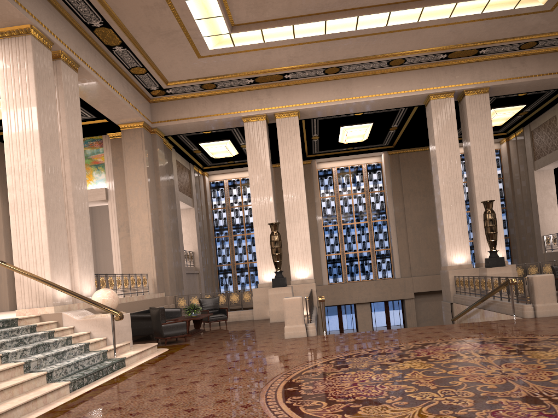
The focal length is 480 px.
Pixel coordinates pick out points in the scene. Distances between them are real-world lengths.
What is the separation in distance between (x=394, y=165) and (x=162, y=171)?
10678mm

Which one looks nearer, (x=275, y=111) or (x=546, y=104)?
(x=275, y=111)

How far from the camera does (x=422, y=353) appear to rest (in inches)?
258

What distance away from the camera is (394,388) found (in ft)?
15.6

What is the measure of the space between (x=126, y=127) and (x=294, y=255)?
21.3ft

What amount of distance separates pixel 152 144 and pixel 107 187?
202cm

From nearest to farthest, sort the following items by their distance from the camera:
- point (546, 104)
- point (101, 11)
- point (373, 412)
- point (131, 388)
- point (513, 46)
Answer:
1. point (373, 412)
2. point (131, 388)
3. point (101, 11)
4. point (513, 46)
5. point (546, 104)

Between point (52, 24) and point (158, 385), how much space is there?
25.5 ft

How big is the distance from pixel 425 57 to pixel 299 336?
9548 mm

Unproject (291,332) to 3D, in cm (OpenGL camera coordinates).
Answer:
(25, -246, -939)

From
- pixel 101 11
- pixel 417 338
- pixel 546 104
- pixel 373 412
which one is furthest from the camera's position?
pixel 546 104

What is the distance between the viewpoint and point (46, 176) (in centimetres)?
918

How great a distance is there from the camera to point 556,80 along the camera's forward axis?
15.0m

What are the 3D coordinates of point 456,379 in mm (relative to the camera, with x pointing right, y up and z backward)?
(1868, -1788, -4898)

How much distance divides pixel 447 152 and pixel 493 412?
1217 cm

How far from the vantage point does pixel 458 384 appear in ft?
15.3

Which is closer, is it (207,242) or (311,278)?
(311,278)

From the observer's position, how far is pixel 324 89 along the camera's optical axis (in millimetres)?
15325

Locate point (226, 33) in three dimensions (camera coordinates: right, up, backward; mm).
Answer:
(-1277, 4273, -12361)

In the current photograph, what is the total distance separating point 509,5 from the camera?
40.7ft

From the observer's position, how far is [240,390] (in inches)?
208

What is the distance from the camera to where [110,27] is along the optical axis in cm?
1143

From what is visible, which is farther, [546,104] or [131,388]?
[546,104]
